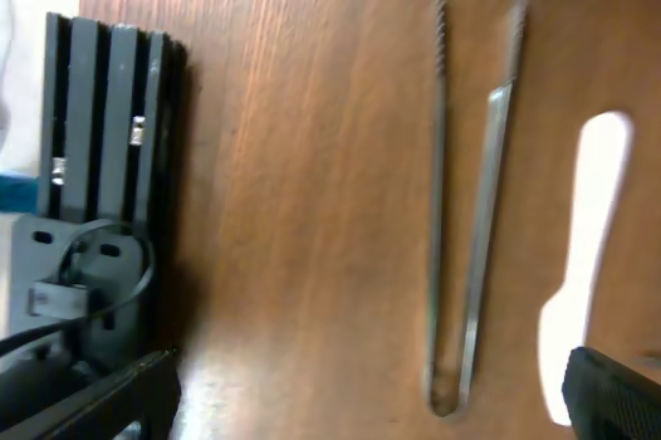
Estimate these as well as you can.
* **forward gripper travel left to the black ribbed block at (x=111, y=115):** 0.137 meters
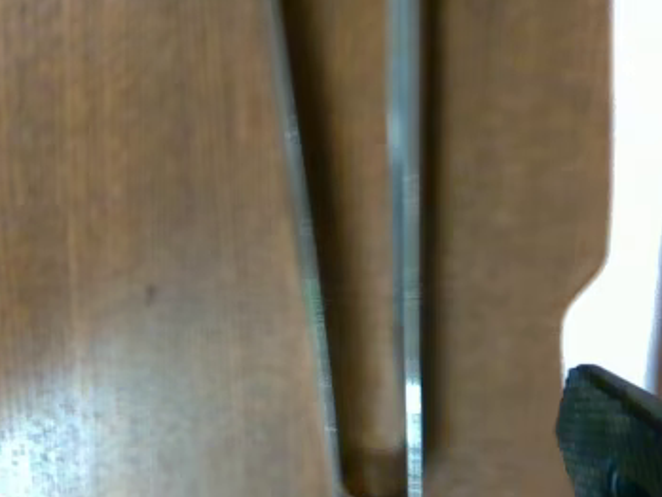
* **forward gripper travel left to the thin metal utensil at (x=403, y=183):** 0.071 meters
